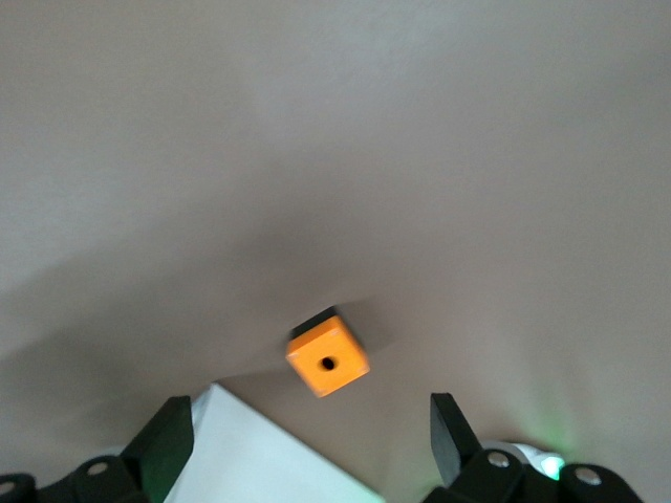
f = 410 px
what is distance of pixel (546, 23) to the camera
about 17.1 in

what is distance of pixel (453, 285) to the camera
about 21.2 in

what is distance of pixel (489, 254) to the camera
about 20.7 in

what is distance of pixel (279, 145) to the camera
about 18.5 in

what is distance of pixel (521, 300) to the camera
about 21.6 in

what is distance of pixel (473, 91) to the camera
about 17.9 in

